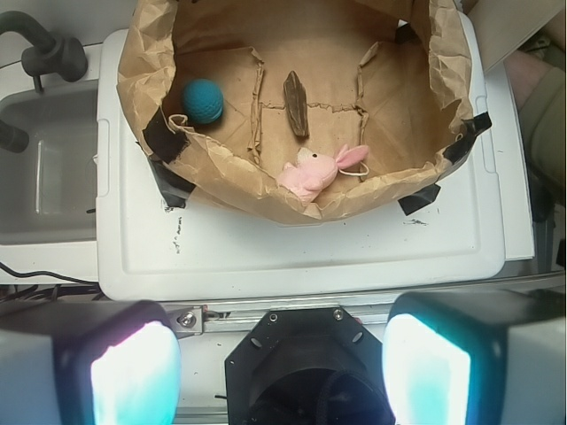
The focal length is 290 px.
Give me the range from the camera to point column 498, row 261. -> 27.8 cm.
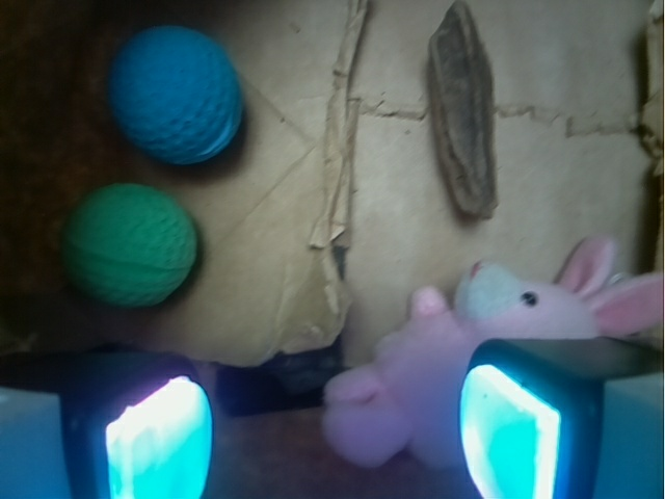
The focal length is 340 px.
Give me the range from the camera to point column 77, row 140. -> 12.1 cm.
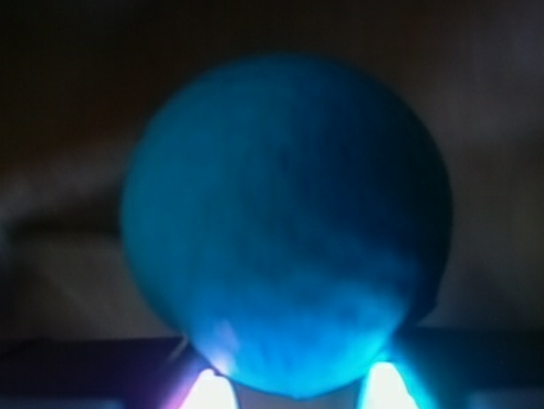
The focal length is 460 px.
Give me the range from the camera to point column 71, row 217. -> 11.5 cm.
